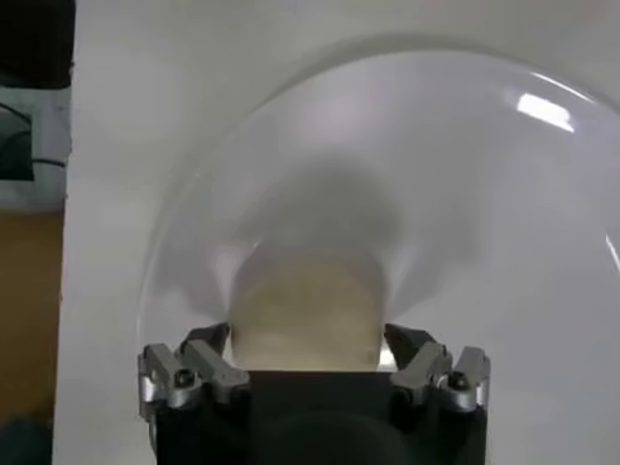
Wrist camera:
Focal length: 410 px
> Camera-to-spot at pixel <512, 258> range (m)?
Its depth is about 0.246 metres.
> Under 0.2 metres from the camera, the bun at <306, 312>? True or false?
False.
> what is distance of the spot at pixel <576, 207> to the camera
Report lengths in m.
That's 0.244 metres.
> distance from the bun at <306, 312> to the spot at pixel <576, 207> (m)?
That's roughly 0.166 metres.
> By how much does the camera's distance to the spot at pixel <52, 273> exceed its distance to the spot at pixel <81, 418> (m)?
It's 0.751 metres farther away.
